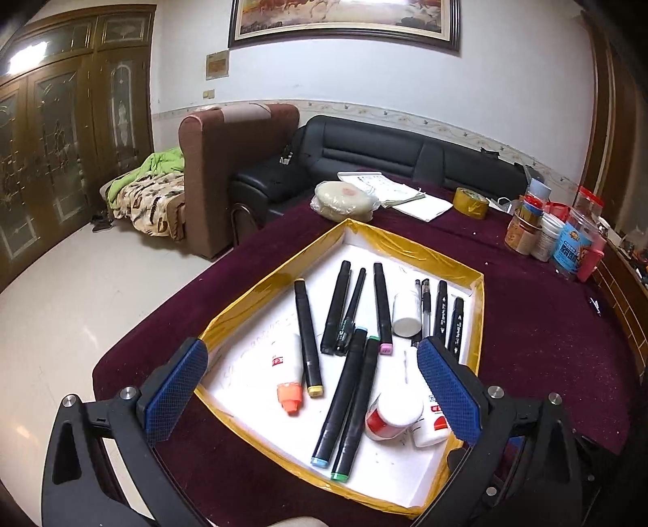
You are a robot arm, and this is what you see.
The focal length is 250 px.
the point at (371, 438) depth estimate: 161 millimeters
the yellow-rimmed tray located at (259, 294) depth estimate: 250 millimeters
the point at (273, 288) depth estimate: 271 millimeters
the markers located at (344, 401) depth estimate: 181 millimeters
